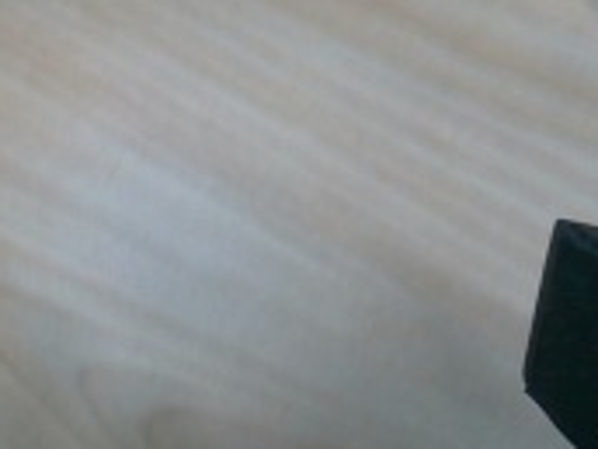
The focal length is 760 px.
Depth estimate for the spot at x=384, y=64, please. Roughly is fine. ~18 centimeters.
Distance from camera to the spot at x=425, y=363: does it exceed 6 centimeters? Write 1 for yes and 0 for no. 1
Depth-wise, how much farther is the spot at x=391, y=210 than the spot at x=231, y=363? Roughly is fine. ~2 centimeters.
between the spot at x=245, y=408 and the spot at x=356, y=1 which is further from camera The spot at x=356, y=1.
